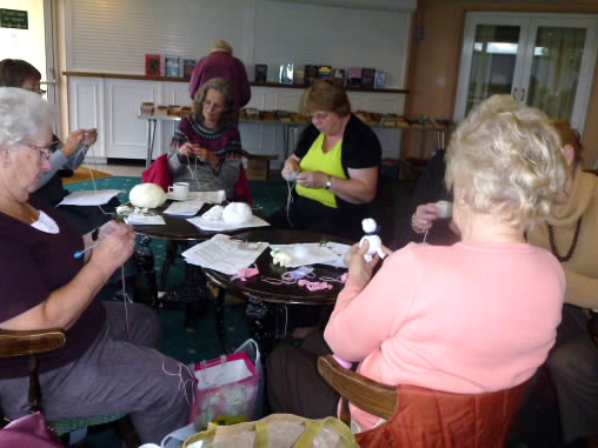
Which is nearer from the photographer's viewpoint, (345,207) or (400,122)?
(345,207)

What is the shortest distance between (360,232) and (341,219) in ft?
0.38

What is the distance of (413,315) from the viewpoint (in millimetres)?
1078

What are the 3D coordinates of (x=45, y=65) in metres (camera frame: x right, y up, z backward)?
(-3.12, 1.96, -6.72)

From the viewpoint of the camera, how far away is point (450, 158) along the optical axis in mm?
1213

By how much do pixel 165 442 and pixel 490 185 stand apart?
111 centimetres

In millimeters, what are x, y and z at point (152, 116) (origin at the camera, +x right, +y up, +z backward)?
(-1698, 1242, -6312)

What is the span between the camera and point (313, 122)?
2777mm

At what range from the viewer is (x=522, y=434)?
2129 mm

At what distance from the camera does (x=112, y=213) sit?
2.57 m

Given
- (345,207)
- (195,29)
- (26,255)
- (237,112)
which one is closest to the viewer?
(26,255)

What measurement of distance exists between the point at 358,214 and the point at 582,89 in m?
6.65

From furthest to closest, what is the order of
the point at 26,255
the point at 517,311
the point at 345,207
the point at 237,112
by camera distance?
the point at 237,112
the point at 345,207
the point at 26,255
the point at 517,311

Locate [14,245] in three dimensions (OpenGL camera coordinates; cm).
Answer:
(-68, -5, -131)

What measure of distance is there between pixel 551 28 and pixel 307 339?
763 cm

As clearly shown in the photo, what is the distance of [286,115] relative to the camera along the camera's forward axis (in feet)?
23.0

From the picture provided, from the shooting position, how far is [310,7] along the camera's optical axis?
290 inches

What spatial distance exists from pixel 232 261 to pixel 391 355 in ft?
2.99

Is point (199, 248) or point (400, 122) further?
point (400, 122)

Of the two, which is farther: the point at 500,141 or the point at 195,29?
the point at 195,29

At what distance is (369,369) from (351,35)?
23.1 ft

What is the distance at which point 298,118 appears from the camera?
690 centimetres

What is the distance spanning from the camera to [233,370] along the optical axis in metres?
1.74
